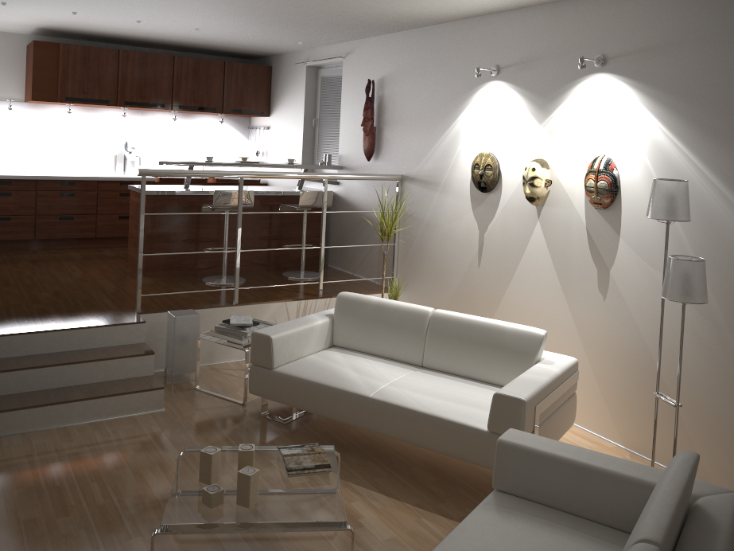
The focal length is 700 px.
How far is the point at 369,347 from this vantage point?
4.67 meters

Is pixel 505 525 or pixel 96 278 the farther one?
pixel 96 278

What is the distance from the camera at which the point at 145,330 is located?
197 inches

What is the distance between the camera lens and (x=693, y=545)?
230cm

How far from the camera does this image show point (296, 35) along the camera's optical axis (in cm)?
662

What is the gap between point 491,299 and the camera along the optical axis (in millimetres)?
5342

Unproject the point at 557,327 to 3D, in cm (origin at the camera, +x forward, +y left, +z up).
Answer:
(480, -128, -34)

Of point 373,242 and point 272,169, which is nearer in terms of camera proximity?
point 373,242

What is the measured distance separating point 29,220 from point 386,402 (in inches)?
204

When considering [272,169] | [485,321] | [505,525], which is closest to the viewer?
[505,525]

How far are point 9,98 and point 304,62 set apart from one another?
3316 mm

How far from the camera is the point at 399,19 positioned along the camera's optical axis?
5488 mm

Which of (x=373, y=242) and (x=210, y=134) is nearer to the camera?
(x=373, y=242)

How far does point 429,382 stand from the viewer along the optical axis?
418cm

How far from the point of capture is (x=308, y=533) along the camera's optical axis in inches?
132

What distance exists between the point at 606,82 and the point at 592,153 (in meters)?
0.46

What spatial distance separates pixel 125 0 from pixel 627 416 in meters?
4.68

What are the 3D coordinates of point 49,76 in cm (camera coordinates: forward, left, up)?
(718, 338, 210)

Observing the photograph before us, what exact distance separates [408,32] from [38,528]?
4.60m

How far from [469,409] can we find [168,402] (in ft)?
6.83

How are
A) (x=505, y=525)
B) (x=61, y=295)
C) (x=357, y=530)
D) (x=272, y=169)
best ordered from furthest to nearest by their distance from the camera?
(x=272, y=169)
(x=61, y=295)
(x=357, y=530)
(x=505, y=525)

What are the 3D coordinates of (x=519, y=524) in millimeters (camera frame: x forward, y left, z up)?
(2732, -561, -898)

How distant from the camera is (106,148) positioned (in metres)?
8.22
